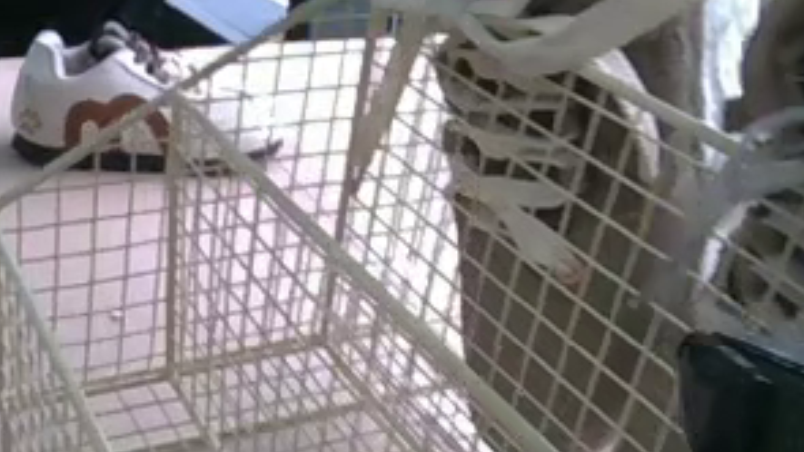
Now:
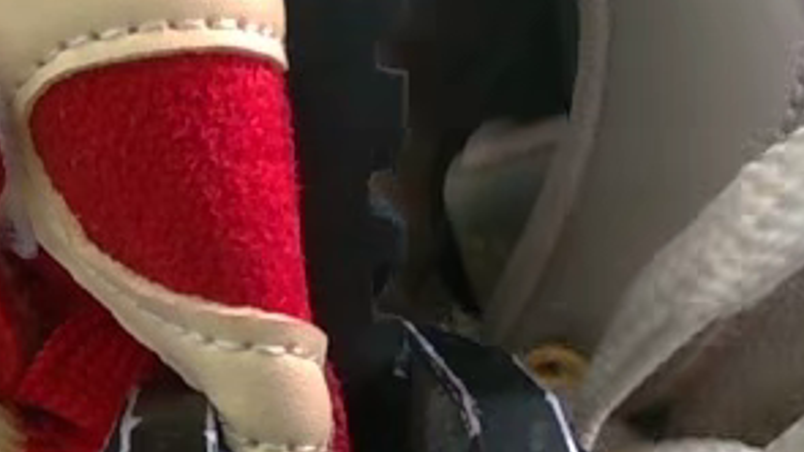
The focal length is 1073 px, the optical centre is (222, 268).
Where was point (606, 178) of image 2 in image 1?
out of view
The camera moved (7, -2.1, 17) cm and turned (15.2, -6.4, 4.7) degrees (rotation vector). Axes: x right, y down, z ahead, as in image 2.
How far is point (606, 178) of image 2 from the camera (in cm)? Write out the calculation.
Match in image 1: out of view, so can't triangulate
Estimated depth ≈ 10.3 cm
